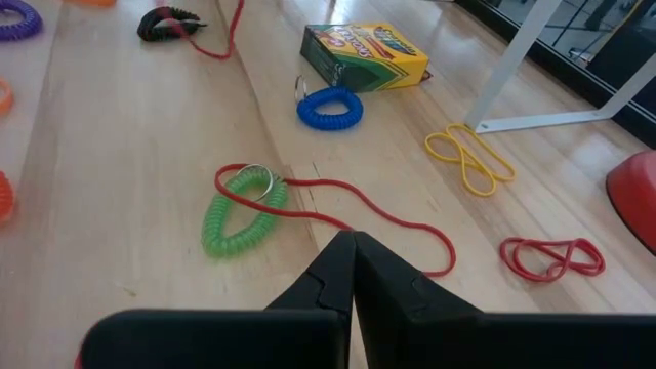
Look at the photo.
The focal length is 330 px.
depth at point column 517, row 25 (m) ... 0.465
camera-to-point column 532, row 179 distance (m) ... 0.264
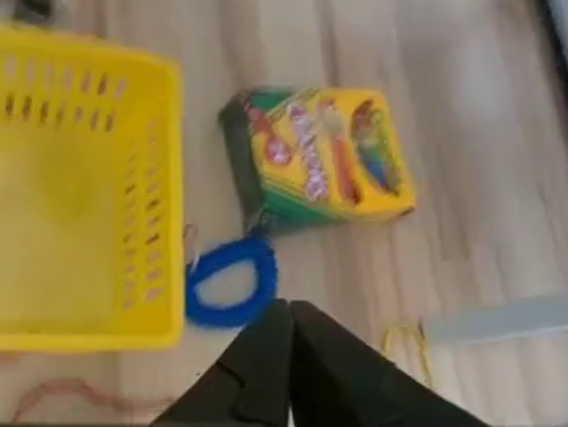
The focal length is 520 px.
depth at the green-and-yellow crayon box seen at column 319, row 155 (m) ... 0.275
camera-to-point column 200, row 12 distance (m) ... 0.300
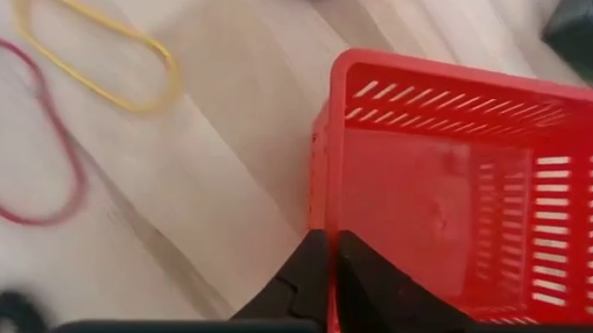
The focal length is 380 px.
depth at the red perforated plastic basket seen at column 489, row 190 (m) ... 0.192
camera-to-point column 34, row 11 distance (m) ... 0.154
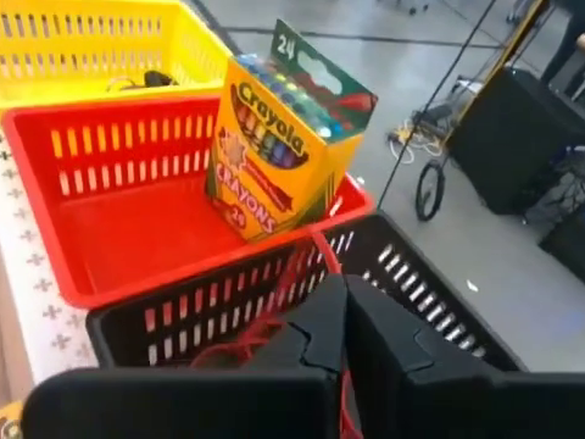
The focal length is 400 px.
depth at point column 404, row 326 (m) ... 0.072
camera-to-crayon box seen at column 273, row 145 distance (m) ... 0.193
